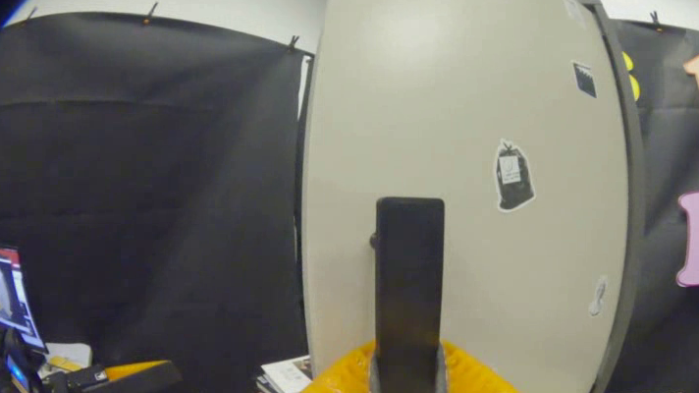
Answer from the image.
A string stretched from pixel <354, 308> to pixel <457, 295> would measure 67 millimeters.
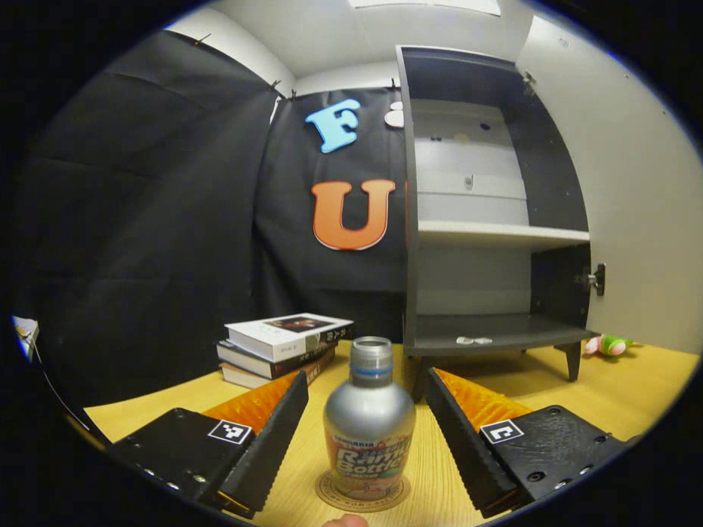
A string stretched from the silver bottle @ <369, 424> to pixel <425, 219> would measure 554 millimeters.
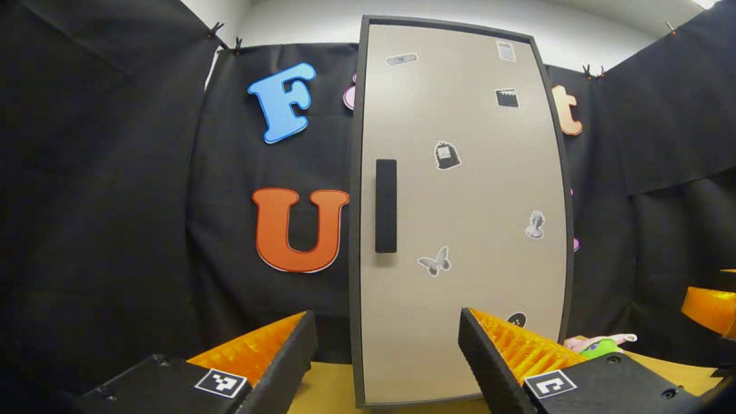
A string stretched from pixel <344, 8> to the cabinet door @ <458, 219> would measure 1919 millimeters.
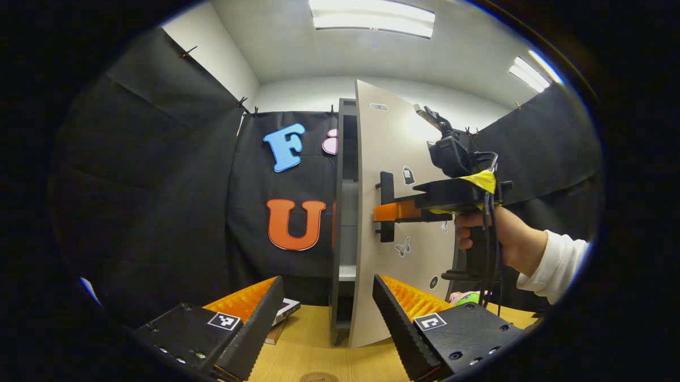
A string stretched from pixel <323, 71> to pixel <292, 87> would measure 458 millimeters.
